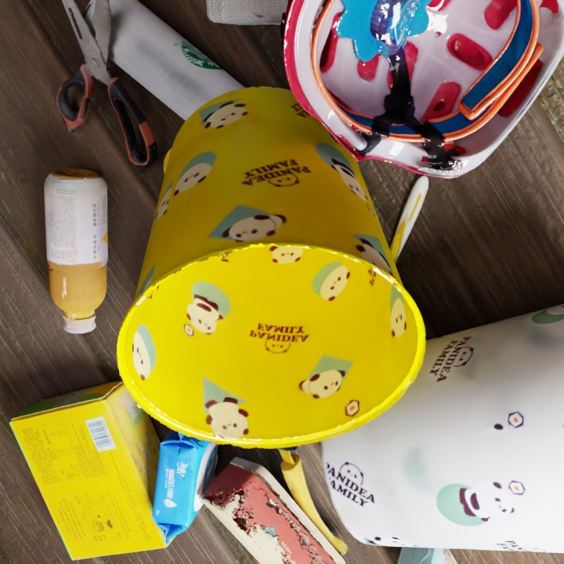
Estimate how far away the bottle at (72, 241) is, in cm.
83.2
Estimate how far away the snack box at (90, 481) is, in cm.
91.7
